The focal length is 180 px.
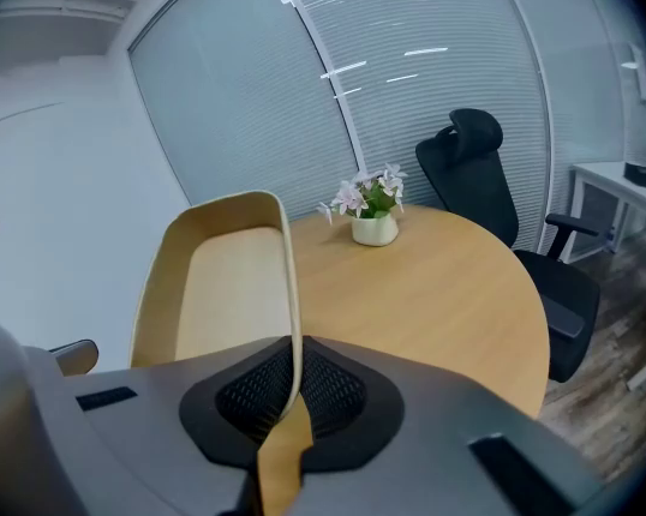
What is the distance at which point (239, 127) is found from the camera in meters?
0.574

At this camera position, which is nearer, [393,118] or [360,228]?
[360,228]

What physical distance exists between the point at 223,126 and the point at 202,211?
72.3 cm

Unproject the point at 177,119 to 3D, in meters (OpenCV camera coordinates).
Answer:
(-0.655, -0.629, 0.535)

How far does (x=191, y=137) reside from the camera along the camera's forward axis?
59.1 cm

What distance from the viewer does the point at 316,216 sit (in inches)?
27.88

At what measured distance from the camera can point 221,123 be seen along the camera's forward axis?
560mm

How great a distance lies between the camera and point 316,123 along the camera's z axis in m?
0.557

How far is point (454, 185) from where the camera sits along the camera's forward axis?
44.3 cm

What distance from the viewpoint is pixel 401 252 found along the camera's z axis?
0.384 m

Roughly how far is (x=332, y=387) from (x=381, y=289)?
0.876 feet

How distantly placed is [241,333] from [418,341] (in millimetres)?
222

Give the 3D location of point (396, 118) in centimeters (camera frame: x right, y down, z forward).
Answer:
(26.7, -47.8, 50.9)

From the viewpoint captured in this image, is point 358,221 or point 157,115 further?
point 157,115

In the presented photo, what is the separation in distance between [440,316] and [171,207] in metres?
1.112

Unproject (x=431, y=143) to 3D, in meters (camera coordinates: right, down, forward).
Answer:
(0.319, -0.322, 0.426)

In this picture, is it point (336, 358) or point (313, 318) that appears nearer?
point (336, 358)

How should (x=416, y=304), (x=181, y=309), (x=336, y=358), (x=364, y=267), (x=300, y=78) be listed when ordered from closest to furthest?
(x=336, y=358)
(x=181, y=309)
(x=416, y=304)
(x=364, y=267)
(x=300, y=78)

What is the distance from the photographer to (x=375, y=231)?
410mm

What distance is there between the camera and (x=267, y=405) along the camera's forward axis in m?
0.073

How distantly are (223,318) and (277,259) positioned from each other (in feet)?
0.211

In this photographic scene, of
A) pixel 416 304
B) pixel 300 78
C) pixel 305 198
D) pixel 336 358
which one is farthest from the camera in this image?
pixel 305 198

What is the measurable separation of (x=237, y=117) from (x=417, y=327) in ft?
2.831
